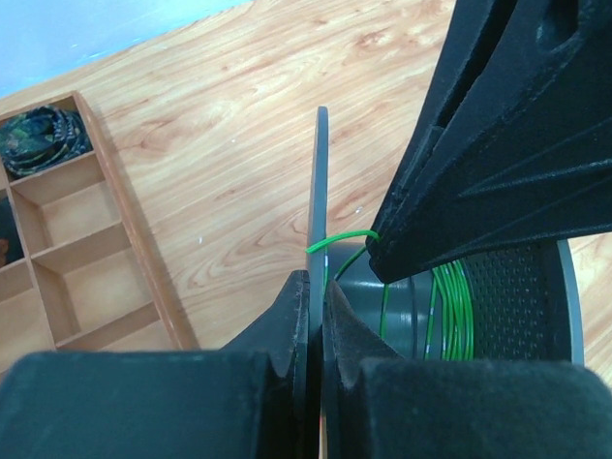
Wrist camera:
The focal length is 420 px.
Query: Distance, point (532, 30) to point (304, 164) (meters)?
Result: 0.396 m.
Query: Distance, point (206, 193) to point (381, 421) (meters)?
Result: 0.435 m.
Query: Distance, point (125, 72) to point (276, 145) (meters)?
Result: 0.220 m.
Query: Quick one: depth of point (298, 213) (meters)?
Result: 0.439 m.
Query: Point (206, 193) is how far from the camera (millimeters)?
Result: 448 mm.
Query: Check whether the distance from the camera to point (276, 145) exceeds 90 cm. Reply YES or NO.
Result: NO.
